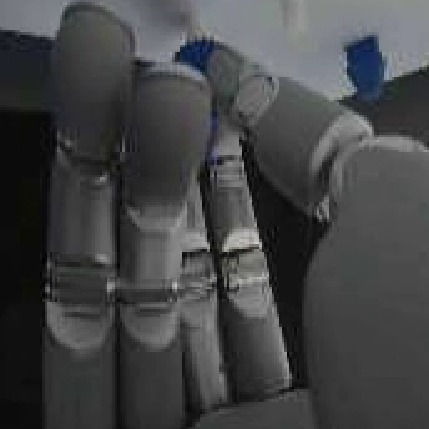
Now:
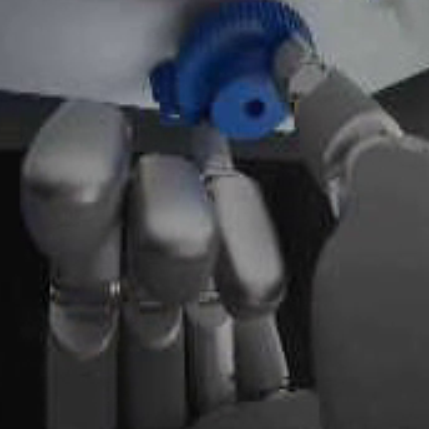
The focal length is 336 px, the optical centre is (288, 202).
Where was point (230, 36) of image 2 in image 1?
moved
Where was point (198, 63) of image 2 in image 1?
moved
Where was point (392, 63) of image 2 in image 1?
out of view
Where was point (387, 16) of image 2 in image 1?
out of view
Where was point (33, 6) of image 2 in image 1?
out of view
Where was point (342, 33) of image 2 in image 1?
out of view
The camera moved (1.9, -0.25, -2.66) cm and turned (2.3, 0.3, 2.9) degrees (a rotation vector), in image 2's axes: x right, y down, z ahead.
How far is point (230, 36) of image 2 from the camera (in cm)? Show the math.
Same point in image 1: it moved, so can't triangulate
Depth by eye: about 11.7 cm
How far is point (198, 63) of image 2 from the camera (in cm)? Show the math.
Same point in image 1: it moved, so can't triangulate
Depth by eye: about 12.3 cm
